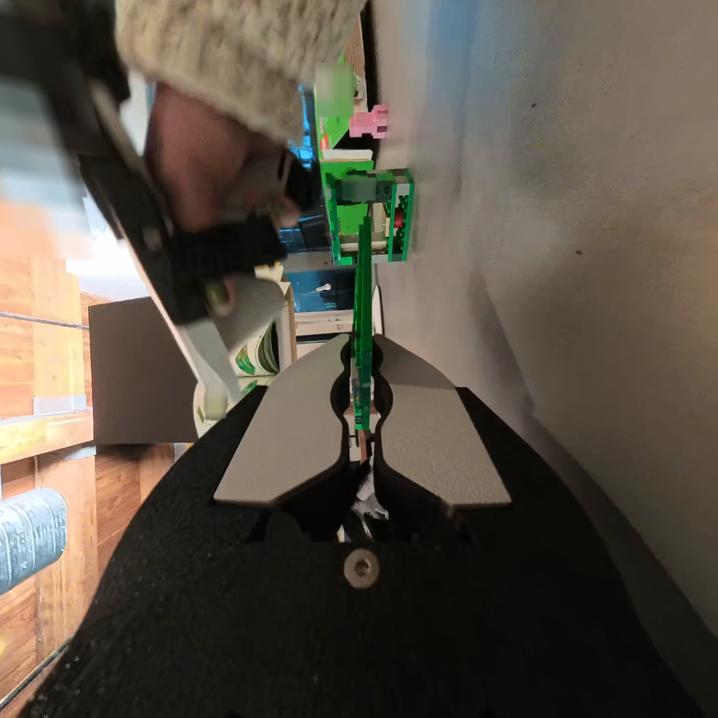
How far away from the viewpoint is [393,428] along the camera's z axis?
81mm

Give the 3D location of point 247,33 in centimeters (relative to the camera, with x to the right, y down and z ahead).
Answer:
(-4.1, -12.1, 11.2)

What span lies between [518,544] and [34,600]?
403.2 centimetres

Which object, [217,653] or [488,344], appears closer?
[217,653]

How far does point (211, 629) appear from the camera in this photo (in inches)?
1.69

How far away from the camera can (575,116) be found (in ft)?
0.235

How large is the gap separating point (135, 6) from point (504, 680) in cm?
20.2

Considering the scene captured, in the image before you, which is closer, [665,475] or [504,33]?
[665,475]

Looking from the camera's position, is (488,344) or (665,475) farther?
(488,344)

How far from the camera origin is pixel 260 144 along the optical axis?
148 millimetres

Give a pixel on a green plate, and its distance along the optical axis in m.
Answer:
(363, 303), 0.098 m

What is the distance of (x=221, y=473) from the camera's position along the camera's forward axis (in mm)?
68

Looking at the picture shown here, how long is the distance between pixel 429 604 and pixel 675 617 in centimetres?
5.2

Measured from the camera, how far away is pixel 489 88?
4.31 inches

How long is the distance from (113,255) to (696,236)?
3.503 metres

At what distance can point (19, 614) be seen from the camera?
231.9 centimetres

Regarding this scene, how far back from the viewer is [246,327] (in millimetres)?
161

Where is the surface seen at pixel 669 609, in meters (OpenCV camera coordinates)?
(0.060, 0.048, 0.058)
